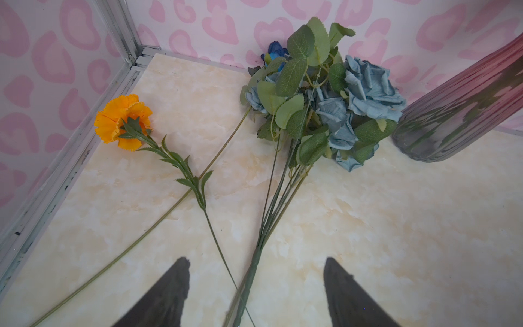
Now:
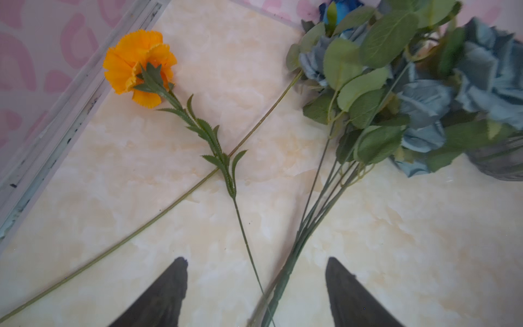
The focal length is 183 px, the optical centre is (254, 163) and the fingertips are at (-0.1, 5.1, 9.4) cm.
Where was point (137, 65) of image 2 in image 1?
[120, 120]
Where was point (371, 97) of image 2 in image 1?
[298, 116]
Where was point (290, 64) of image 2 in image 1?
[243, 101]
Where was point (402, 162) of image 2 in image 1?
[341, 160]
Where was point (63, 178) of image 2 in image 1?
[62, 217]
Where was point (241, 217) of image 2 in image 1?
[212, 225]
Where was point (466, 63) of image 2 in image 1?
[348, 84]
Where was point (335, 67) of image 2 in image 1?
[267, 99]
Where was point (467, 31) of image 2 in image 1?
[346, 64]
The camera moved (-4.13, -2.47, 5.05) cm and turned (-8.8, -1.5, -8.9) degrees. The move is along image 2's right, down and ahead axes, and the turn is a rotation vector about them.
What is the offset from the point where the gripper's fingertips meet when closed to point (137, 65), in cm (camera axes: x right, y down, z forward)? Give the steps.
Same point in image 1: (120, 120)
Lens distortion: small
With the camera's turn undone = (120, 120) rotated by (8.8, 1.5, 8.9) degrees = (130, 69)
Parallax in x = 130 − 137 = -7 px, too small to triangulate
Depth by eye ≈ 17.3 cm
Right of the camera ≈ -11.0 cm
Down from the camera ≈ -8.6 cm
Offset = (right, down, depth) − fingertips = (-11.0, -8.6, 17.3) − (-0.1, 5.1, 9.4) = (-10.9, -13.7, 7.9) cm
Between the fingers? no
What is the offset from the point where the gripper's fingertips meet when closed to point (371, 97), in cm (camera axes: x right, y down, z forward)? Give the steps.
Same point in image 1: (298, 116)
Lens distortion: small
With the camera's turn undone = (298, 116) rotated by (8.8, 1.5, 8.9) degrees = (315, 93)
Parallax in x = 315 − 371 = -56 px
Pixels from centre = 315 − 254 = 61 px
Depth = (focal length × move right − pixels from centre × move ahead) ÷ parallax = (183 × (-4.13) − 61 × 5.05) ÷ (-56) = (-755.79 − 308.05) ÷ (-56) = -1063.84 ÷ (-56) = 19.0 cm
Right of the camera ≈ 12.3 cm
Down from the camera ≈ -6.4 cm
Offset = (right, down, depth) − fingertips = (12.3, -6.4, 19.0) − (-0.1, 5.1, 9.4) = (12.4, -11.5, 9.6) cm
Between the fingers? no
